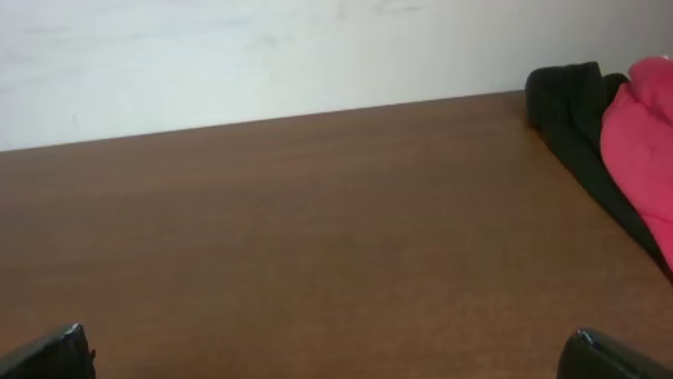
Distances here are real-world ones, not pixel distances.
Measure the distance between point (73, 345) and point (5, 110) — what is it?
65.7 centimetres

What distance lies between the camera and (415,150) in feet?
1.684

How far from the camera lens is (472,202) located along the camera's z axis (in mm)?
425

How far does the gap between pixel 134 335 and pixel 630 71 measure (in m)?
0.533

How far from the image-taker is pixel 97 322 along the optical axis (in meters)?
0.356

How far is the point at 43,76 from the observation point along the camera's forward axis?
1.941 feet

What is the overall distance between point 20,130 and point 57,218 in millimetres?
219

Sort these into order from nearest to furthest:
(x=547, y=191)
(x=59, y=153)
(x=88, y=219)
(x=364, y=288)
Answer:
1. (x=364, y=288)
2. (x=547, y=191)
3. (x=88, y=219)
4. (x=59, y=153)

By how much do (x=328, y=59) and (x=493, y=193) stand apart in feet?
0.855

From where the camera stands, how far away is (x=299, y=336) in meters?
0.324

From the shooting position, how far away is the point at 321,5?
54.9 centimetres

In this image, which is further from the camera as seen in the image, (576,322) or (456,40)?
(456,40)

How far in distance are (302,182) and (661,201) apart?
0.297 metres

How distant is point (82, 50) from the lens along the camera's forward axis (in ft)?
1.884

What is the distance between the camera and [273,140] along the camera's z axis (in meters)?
0.573

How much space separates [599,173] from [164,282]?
0.371m

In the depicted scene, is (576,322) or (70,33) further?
(70,33)

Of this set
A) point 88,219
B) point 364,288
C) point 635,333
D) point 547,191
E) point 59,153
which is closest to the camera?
point 635,333

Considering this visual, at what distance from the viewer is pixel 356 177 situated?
0.483 m

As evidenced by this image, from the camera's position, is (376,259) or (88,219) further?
(88,219)

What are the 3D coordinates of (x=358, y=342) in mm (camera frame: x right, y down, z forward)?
(13, 94, 314)

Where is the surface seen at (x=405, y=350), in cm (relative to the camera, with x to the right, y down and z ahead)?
(4.1, 9.6, 30.5)

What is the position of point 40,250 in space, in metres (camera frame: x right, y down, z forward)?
(-0.267, 0.055, 0.445)
